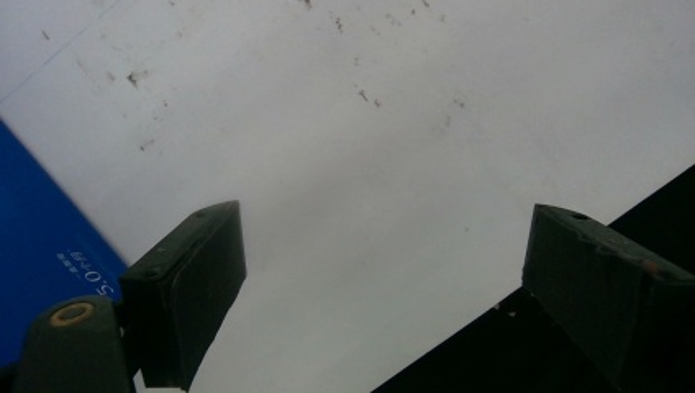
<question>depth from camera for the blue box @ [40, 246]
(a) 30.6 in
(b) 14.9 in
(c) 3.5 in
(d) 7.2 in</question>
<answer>(d) 7.2 in</answer>
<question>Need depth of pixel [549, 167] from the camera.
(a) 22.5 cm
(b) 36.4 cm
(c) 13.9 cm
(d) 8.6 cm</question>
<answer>(a) 22.5 cm</answer>
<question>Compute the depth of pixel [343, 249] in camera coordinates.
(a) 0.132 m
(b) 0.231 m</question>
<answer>(b) 0.231 m</answer>
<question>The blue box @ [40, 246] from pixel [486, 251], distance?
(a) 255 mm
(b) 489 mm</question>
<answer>(a) 255 mm</answer>
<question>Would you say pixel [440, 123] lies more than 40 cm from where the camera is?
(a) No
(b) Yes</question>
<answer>(a) No</answer>
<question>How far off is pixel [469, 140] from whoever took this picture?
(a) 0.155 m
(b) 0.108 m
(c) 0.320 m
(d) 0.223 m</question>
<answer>(d) 0.223 m</answer>
